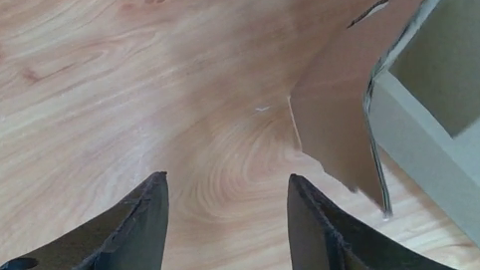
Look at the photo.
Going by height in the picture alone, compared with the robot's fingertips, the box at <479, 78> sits higher.
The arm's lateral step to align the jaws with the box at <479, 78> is 6.2 centimeters right.
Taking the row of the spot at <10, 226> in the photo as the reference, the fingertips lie above it.
